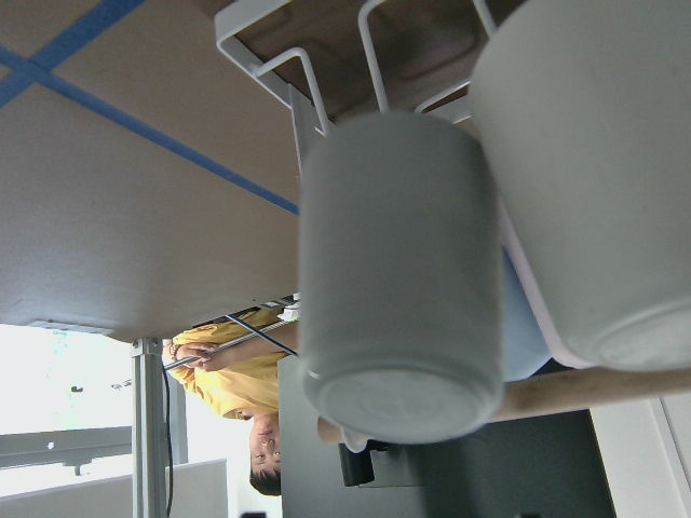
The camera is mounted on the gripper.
Measured across, the cup seen at x=402, y=334 comes to 0.059 m.
The overall length of the cup seen at x=402, y=334 works out to 0.101 m.
